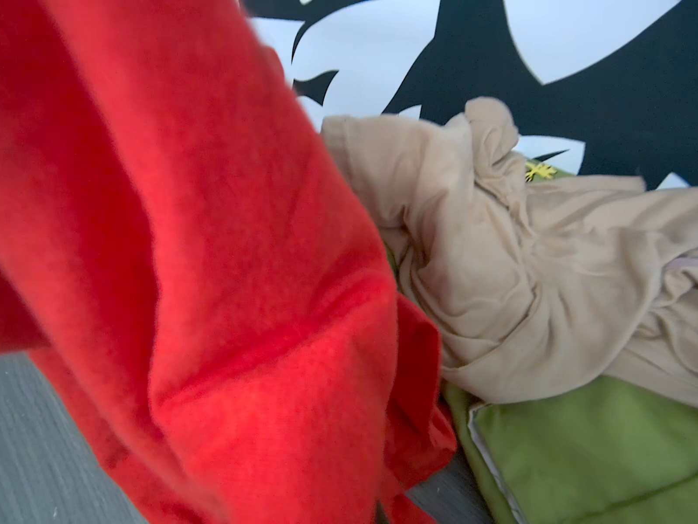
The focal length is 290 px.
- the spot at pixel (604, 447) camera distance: 0.142 meters
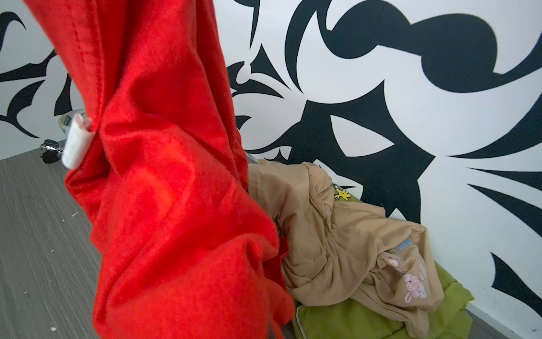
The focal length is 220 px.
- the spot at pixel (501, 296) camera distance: 0.381 meters
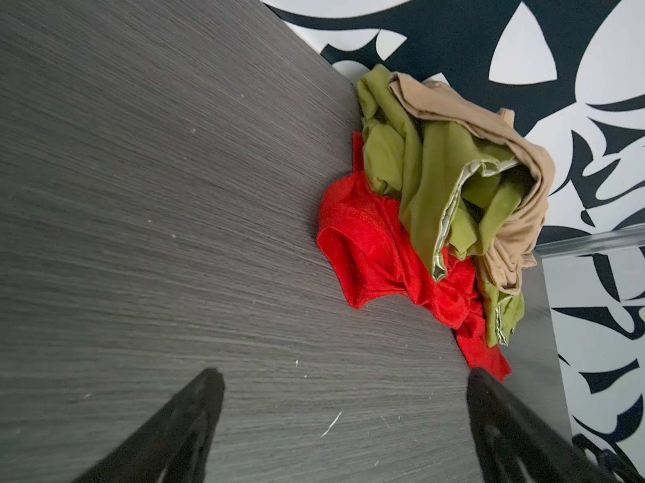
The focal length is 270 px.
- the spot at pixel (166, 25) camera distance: 0.203 meters
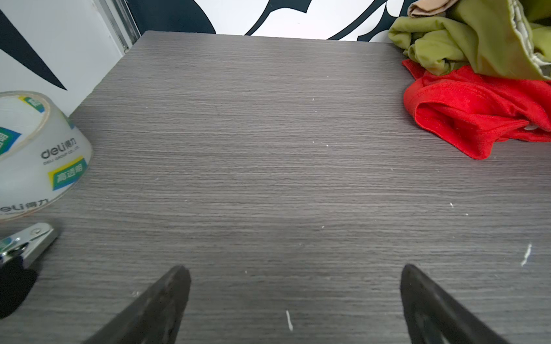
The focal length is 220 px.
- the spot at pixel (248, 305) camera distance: 0.149 meters
